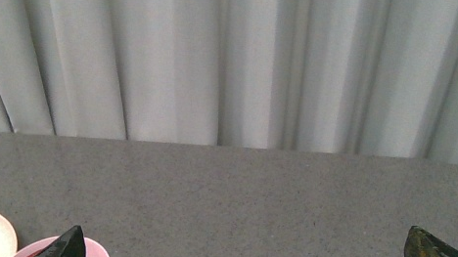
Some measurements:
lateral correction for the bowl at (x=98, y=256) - Left
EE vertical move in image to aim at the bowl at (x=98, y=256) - Down
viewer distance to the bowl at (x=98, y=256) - 43.4 cm
